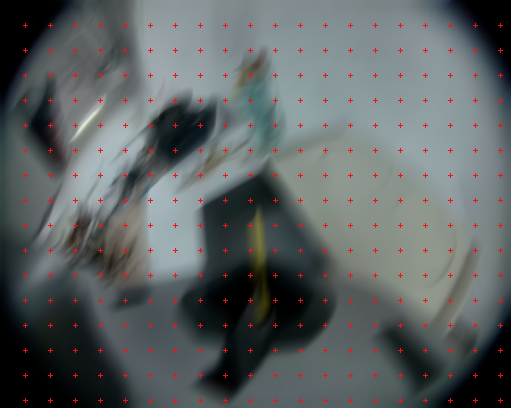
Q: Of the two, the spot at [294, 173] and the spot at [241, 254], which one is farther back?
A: The spot at [241, 254] is the farther one.
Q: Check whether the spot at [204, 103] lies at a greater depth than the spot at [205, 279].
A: yes
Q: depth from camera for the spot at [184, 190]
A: Looks like 34 centimeters.
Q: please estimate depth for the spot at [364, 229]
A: 7 centimeters.
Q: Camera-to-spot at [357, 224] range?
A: Roughly 8 centimeters.
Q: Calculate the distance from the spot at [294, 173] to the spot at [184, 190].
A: Best guess: 34 centimeters.
